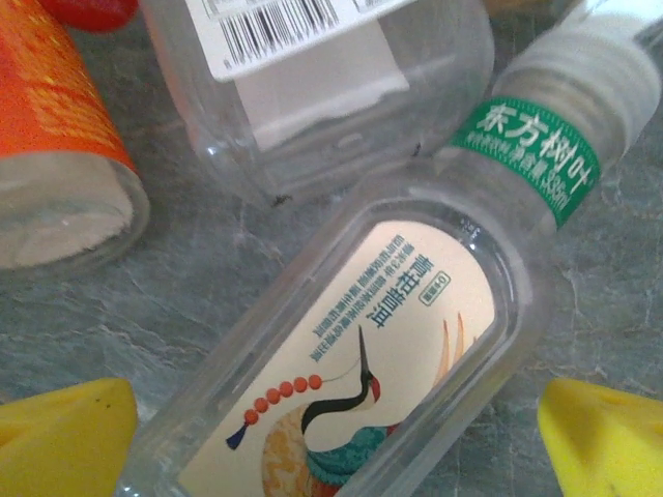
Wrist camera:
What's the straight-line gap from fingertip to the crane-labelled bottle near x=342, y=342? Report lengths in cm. 1.8 centimetres
